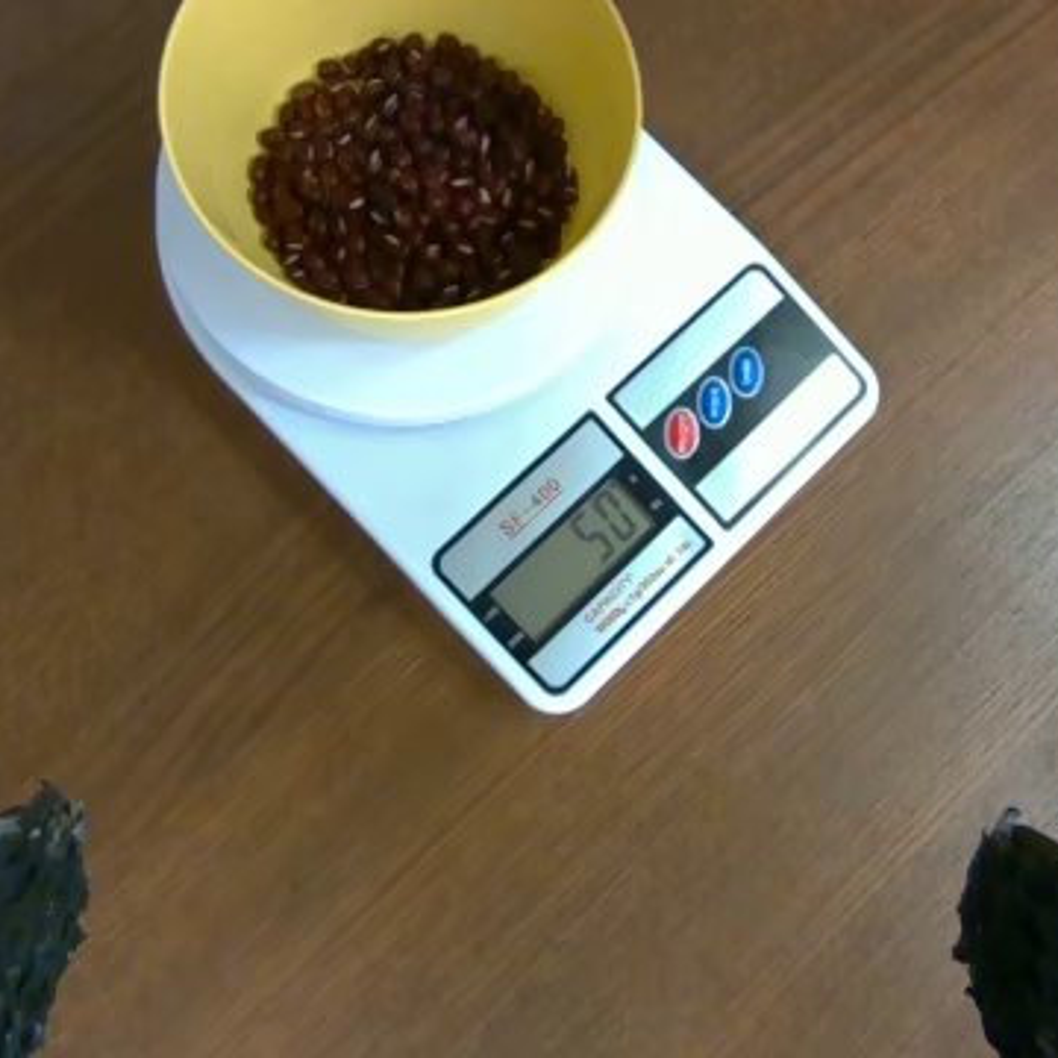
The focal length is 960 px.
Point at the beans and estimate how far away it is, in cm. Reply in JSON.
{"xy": [412, 168], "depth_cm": 26.9}
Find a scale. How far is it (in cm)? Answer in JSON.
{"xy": [700, 263], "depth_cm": 30.1}
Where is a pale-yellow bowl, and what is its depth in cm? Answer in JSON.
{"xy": [210, 133], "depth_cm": 25.1}
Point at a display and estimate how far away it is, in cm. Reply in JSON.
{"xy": [568, 542], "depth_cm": 28.7}
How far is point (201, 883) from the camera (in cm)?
28.1
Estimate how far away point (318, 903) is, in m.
0.282
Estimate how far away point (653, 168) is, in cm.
30.4
